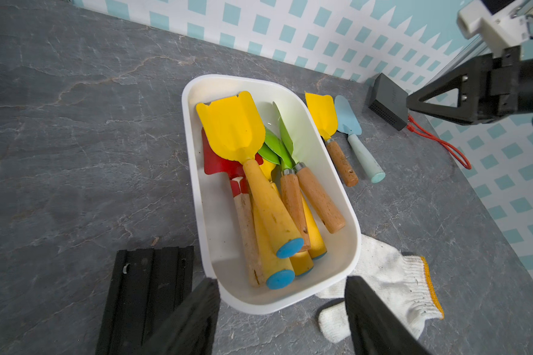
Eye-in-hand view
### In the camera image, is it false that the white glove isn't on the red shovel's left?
no

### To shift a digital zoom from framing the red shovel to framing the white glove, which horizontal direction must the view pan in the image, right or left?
right

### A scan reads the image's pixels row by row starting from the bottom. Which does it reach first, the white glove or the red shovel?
the white glove

